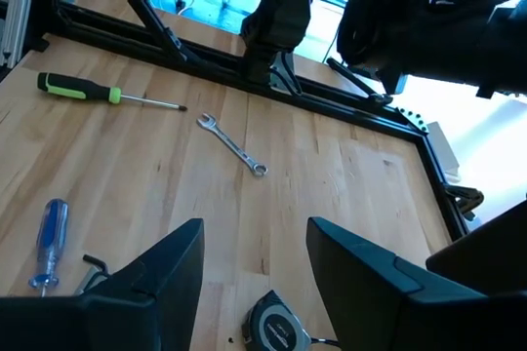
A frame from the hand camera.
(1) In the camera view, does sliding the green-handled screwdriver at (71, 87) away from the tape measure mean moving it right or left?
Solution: left
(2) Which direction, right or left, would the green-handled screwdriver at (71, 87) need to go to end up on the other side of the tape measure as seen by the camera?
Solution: right
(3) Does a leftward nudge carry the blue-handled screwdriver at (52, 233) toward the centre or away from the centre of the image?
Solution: away from the centre
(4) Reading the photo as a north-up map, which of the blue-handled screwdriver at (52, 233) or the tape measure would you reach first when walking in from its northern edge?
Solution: the blue-handled screwdriver
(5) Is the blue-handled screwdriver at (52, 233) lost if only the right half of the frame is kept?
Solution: yes
